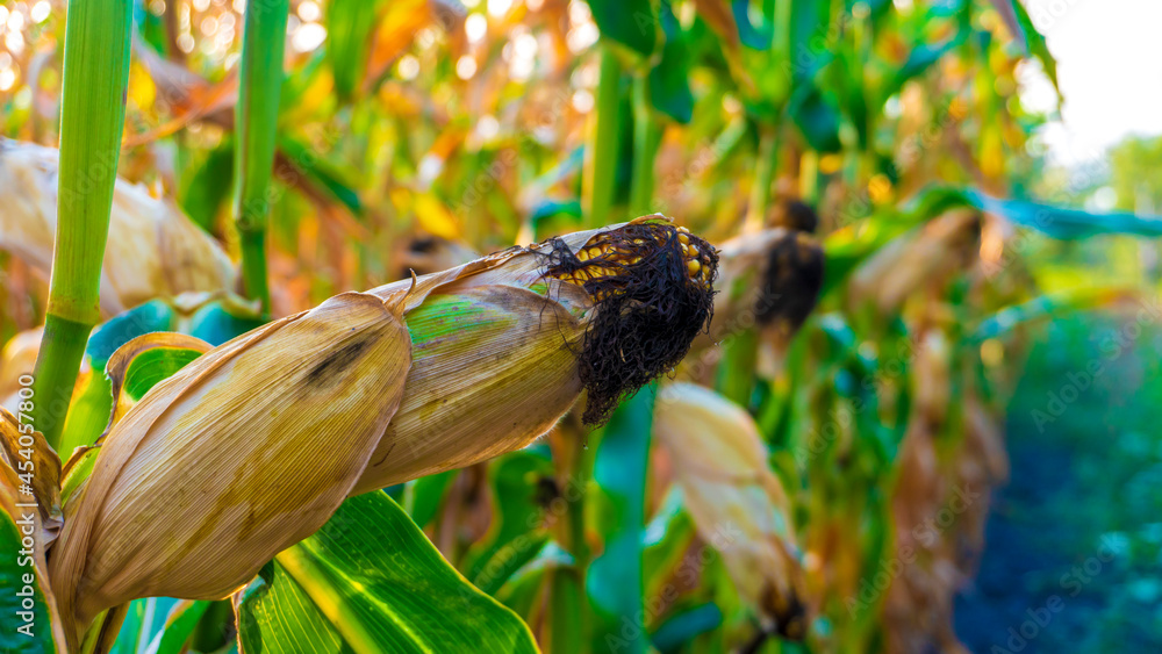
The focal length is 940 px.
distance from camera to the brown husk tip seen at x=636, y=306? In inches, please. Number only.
11.7
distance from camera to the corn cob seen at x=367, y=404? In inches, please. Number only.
11.0
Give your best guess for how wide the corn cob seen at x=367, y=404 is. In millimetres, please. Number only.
58
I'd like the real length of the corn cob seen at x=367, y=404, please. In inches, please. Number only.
8.5
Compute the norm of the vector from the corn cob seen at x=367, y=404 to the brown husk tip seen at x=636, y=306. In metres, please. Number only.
0.088
